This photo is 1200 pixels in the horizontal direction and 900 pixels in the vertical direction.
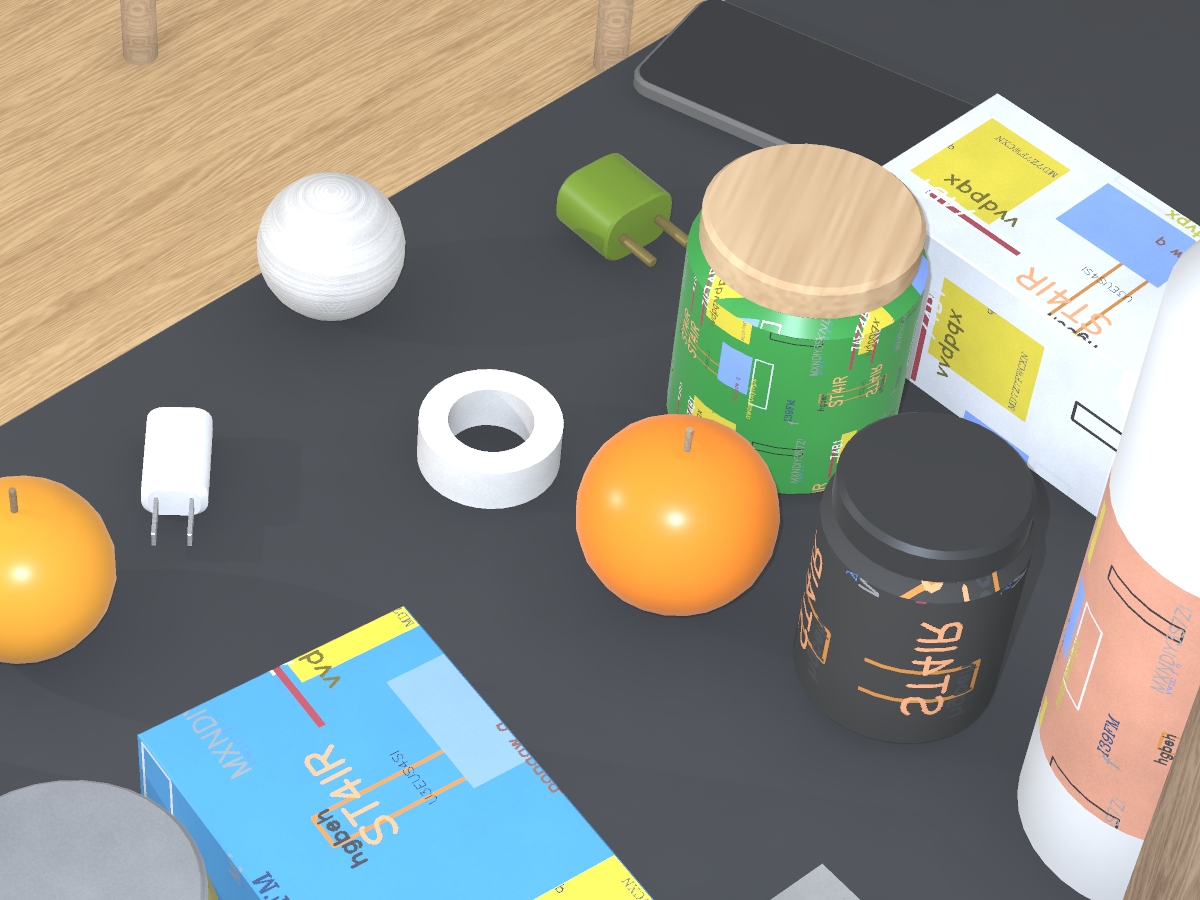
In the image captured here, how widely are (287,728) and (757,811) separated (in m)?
0.171

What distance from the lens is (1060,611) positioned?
1052 mm

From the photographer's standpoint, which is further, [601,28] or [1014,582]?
[601,28]

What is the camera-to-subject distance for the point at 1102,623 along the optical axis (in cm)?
89.4

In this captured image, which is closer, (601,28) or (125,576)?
(125,576)

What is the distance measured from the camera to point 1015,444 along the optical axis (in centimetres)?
109.9

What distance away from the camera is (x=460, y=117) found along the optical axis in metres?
2.316

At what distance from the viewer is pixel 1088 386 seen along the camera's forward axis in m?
1.053

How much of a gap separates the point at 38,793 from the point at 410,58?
1.598 metres

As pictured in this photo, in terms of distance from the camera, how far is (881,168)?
3.450ft

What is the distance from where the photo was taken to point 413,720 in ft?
2.995

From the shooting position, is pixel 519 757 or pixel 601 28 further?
pixel 601 28

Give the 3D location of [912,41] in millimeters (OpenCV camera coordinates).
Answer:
(137, -179, 1275)

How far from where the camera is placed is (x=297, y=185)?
1.101 meters

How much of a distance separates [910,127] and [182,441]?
0.354 m

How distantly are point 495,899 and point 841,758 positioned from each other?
17.5 cm

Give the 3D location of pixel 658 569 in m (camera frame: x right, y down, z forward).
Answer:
(0.020, 0.041, 0.996)

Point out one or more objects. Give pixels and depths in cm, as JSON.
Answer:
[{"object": "charger", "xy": [616, 208], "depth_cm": 114.6}]
